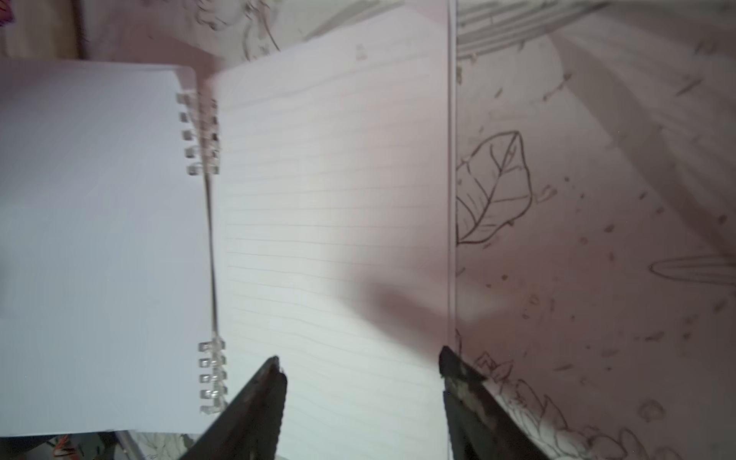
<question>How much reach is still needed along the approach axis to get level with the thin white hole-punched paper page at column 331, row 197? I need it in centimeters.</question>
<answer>That'd be 6.0 centimeters.</answer>
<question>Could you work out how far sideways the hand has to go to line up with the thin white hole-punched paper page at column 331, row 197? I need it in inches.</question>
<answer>0.6 inches to the left to line up with the thin white hole-punched paper page at column 331, row 197.</answer>
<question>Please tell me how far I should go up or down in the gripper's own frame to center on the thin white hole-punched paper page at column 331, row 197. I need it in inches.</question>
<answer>The gripper's vertical error to the thin white hole-punched paper page at column 331, row 197, expressed in its own frame, is 1.6 inches up.</answer>
